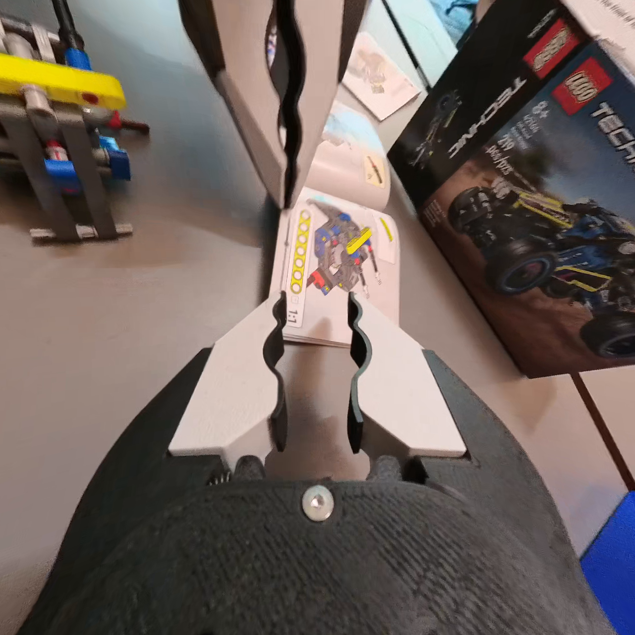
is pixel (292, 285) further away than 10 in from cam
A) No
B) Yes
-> A) No
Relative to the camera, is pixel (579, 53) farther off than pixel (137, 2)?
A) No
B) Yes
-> A) No
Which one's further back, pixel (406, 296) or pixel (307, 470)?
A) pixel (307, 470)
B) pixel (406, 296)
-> B) pixel (406, 296)
